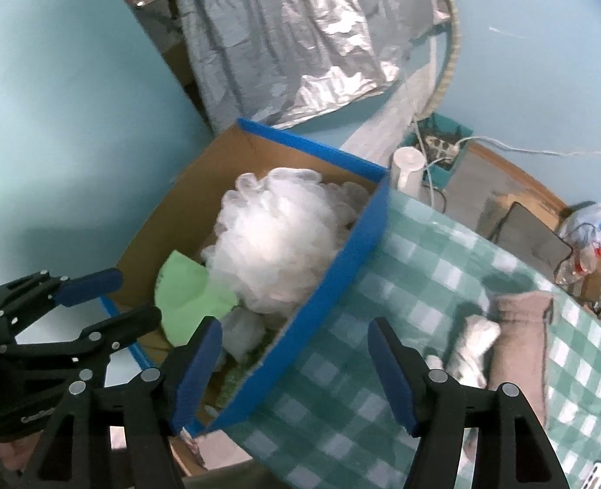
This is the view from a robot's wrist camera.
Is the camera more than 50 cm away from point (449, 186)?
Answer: Yep
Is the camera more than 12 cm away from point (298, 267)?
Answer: Yep
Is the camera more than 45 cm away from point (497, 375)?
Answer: Nope
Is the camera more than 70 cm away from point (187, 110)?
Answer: Nope
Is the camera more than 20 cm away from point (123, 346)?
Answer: Nope
